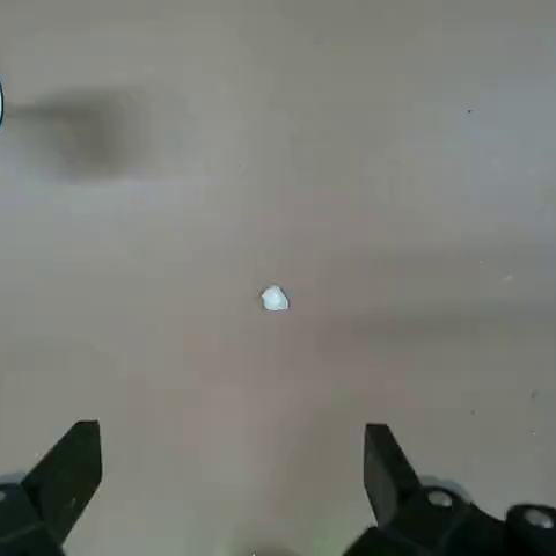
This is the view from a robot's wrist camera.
Operator: Are you pointing at the small white scrap at (273, 298) closely enough that the miss is under 2cm? Return a boolean.
Robot: false
Operator: Estimate the distance between the camera and the small white scrap at (273, 298). (in centimeters)
Robot: around 60.4cm
